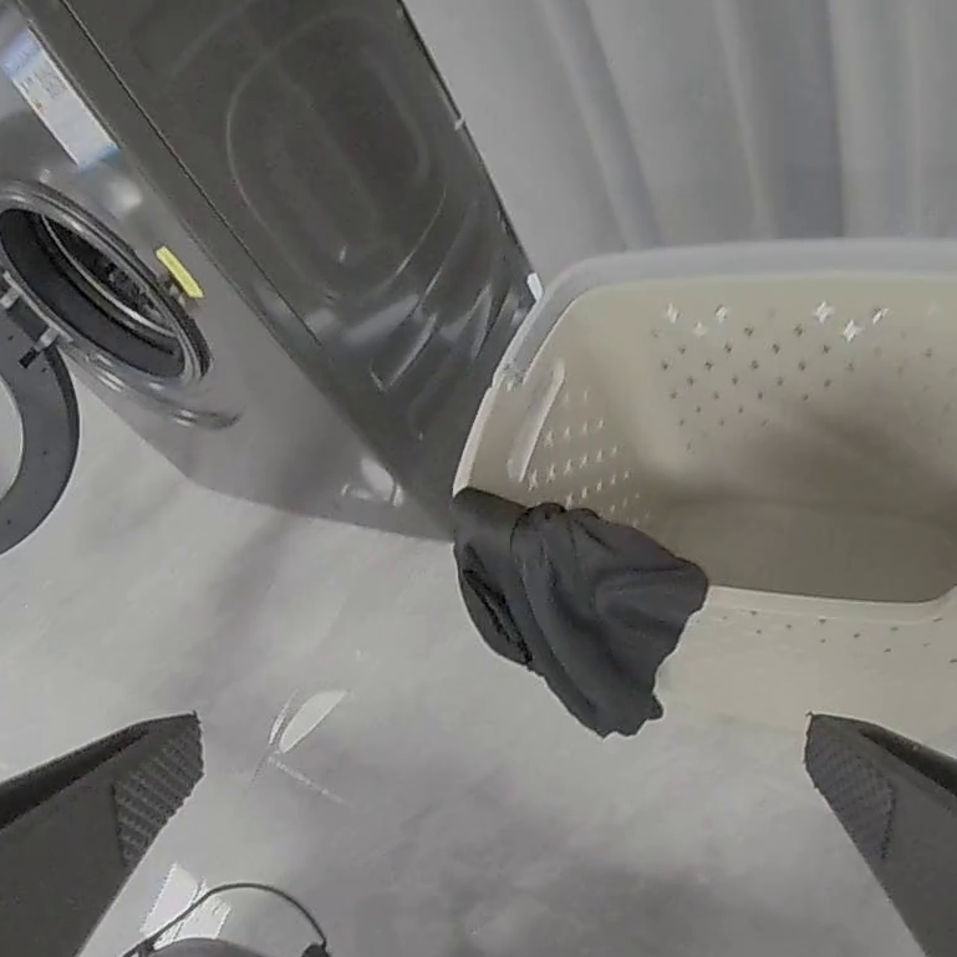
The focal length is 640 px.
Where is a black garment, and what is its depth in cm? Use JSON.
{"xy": [573, 594], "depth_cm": 35.2}
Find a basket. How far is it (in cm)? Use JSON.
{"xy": [871, 434], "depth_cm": 52.4}
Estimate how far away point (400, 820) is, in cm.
61.8
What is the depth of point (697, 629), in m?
0.368
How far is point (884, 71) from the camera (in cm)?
53.1
